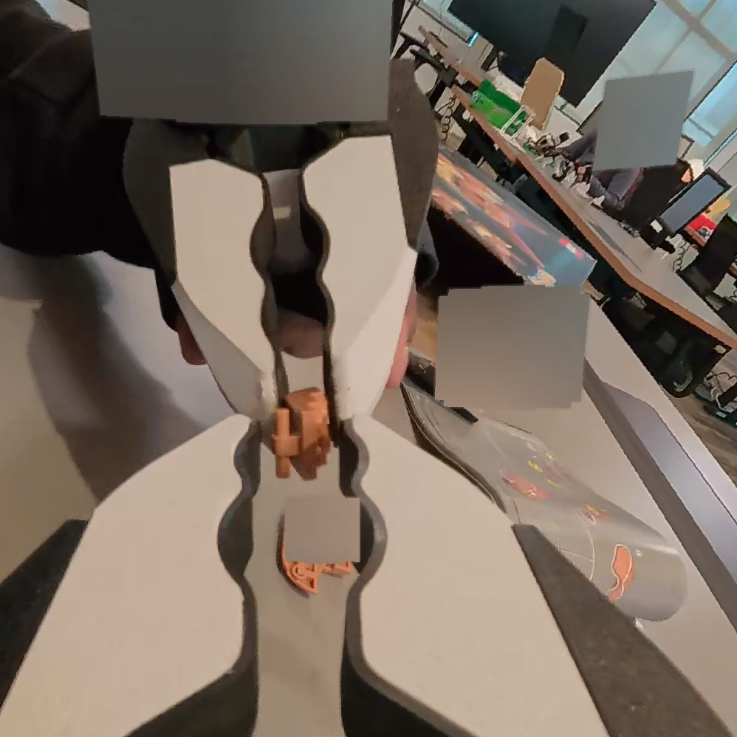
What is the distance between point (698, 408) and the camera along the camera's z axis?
4.662 meters

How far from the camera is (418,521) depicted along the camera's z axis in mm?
94

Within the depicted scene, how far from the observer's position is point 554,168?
10.725 ft

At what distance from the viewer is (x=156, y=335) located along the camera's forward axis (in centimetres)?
29.9

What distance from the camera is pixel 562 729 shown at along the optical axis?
0.062m

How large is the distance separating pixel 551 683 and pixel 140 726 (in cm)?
4.8

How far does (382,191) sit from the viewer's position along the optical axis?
0.178 meters

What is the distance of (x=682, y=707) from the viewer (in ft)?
0.221

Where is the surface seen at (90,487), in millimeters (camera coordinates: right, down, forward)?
(-104, 45, 207)

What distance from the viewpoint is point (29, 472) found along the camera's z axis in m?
0.198

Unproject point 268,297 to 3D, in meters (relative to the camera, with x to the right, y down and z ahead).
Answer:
(-0.027, -0.017, 0.160)

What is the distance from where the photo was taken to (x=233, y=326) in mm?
154

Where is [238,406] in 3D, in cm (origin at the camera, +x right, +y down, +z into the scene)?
(-3.4, 1.1, 15.2)
